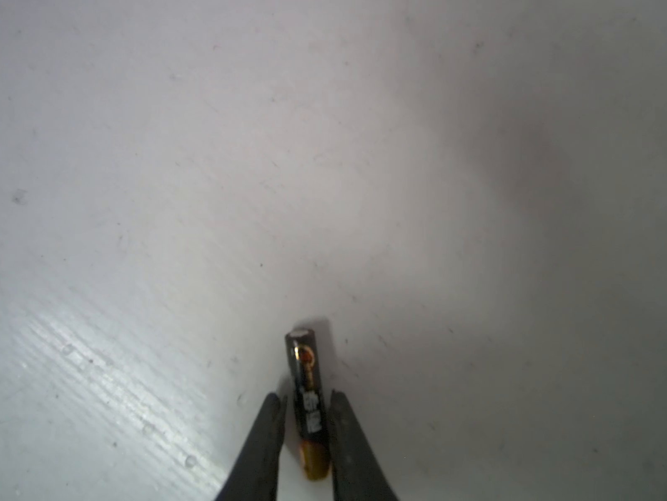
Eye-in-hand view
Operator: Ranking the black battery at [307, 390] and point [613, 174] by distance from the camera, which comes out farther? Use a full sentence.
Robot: Between the black battery at [307, 390] and point [613, 174], the greater distance from the camera belongs to point [613, 174].
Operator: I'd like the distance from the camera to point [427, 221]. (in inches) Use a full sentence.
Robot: Point [427, 221] has a depth from the camera of 4.1 inches.
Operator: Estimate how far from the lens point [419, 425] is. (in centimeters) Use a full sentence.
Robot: Point [419, 425] has a depth from the camera of 10.5 centimeters.
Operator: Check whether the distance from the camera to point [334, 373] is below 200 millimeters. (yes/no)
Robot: Yes
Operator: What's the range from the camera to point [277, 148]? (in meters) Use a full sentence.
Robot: Measured from the camera, point [277, 148] is 0.095 meters away.
